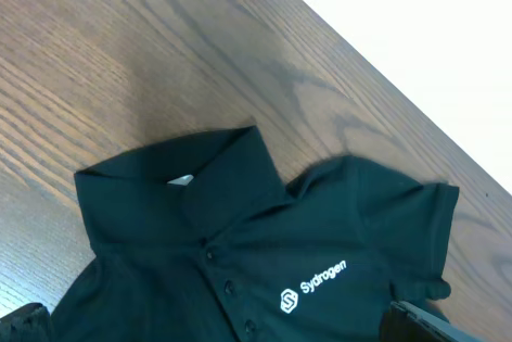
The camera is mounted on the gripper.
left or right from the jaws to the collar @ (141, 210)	Left
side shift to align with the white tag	3cm left
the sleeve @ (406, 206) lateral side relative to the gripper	Right
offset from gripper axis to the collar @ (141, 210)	7cm left, 8cm down
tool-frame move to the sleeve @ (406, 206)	23cm right, 13cm down, 31cm forward
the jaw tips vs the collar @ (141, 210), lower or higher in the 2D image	Lower
